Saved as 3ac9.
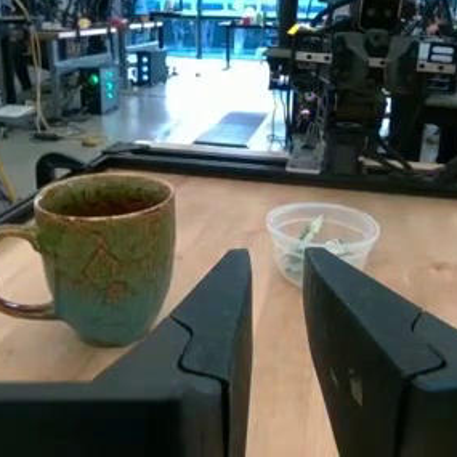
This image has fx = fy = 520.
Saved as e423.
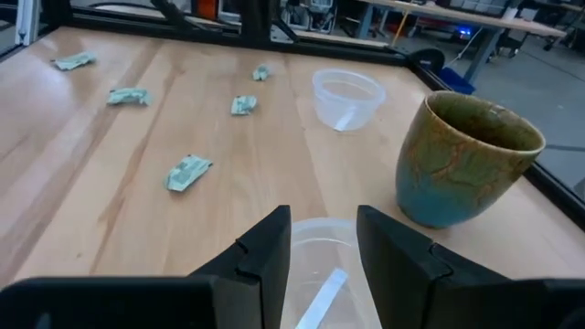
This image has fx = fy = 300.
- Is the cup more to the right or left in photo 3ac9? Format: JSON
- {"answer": "left"}
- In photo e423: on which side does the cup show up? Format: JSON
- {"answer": "right"}
